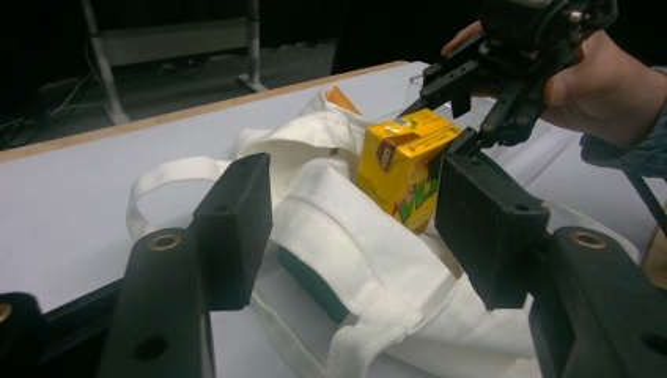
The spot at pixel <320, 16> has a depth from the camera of 2424 millimeters.
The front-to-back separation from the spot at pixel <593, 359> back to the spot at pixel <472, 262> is 38 millimeters.
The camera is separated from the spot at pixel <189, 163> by 240 millimeters.
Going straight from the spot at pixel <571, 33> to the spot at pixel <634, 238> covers 317 millimeters.
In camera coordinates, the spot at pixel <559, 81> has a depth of 227 millimeters.
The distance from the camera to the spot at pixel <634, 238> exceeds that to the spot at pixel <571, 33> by 185 millimeters.
